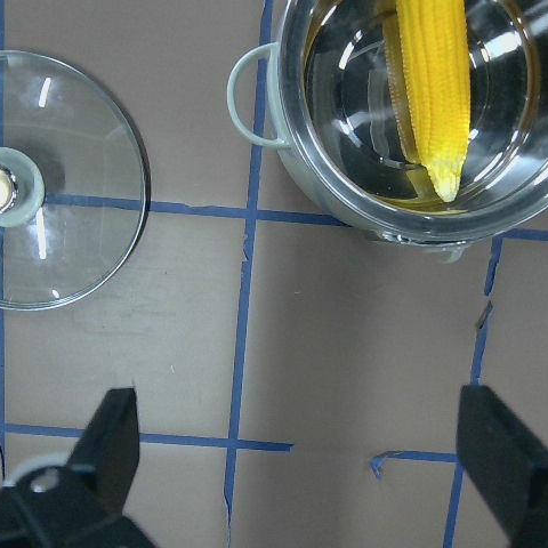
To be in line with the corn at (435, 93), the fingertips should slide 11.5 centimetres to the right.
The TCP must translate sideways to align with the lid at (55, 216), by 21.3 centimetres to the left.
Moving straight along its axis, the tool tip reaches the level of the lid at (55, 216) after 35.7 centimetres.
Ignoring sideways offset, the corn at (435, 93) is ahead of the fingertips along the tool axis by 27.3 centimetres.
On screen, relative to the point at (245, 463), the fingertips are higher.
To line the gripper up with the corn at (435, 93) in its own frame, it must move 12.0 centimetres up.
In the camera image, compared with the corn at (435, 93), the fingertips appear lower.
